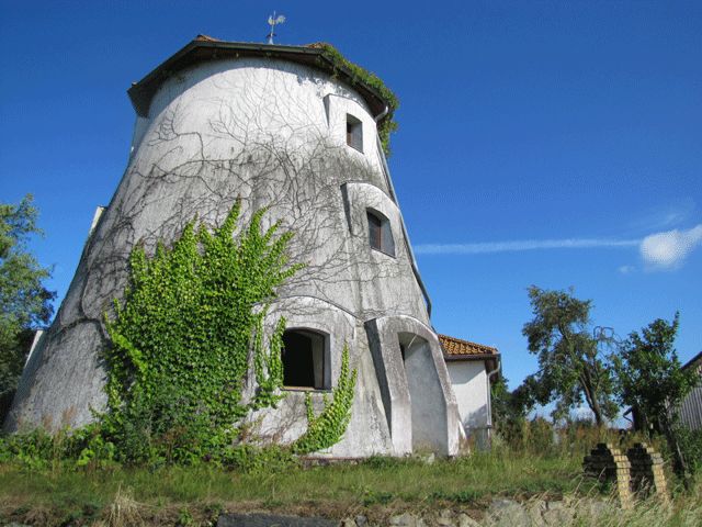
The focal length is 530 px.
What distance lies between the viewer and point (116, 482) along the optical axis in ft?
21.7

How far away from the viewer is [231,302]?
30.7 feet

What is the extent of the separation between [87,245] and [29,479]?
631 centimetres

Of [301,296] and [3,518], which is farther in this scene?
[301,296]

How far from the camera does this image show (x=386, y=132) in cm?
1572

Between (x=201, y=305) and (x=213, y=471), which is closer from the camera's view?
(x=213, y=471)

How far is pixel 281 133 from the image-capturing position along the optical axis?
12.2 meters

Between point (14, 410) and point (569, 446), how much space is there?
1109 centimetres

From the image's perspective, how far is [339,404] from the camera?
9.35 metres

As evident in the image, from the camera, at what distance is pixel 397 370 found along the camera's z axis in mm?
10297

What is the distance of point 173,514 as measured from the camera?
562 cm

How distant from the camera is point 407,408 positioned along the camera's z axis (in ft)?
33.3

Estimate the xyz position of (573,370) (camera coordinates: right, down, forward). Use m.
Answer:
(10.35, 4.98, 24.81)

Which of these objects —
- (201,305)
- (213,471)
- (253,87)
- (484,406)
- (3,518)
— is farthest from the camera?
(484,406)

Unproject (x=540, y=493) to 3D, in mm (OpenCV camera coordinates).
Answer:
(2593, 3149, 7301)

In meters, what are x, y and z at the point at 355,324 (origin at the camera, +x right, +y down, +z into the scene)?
(0.10, 1.19, 10.45)

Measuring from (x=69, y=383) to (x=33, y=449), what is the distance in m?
1.17

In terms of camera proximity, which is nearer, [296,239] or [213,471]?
[213,471]

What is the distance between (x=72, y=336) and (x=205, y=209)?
11.1 feet

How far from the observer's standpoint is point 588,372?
25188mm

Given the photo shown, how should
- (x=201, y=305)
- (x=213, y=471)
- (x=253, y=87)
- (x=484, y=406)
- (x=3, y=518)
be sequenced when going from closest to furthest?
1. (x=3, y=518)
2. (x=213, y=471)
3. (x=201, y=305)
4. (x=253, y=87)
5. (x=484, y=406)

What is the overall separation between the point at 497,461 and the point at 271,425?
4.16 meters

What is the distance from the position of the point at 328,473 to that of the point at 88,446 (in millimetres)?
3715
